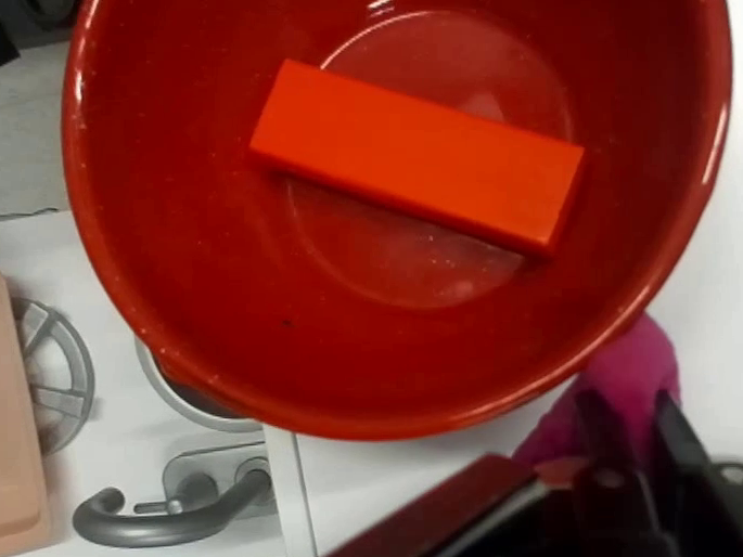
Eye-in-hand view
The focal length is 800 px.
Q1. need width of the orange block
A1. 30 mm

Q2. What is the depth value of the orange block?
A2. 216 mm

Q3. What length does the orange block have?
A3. 87 mm

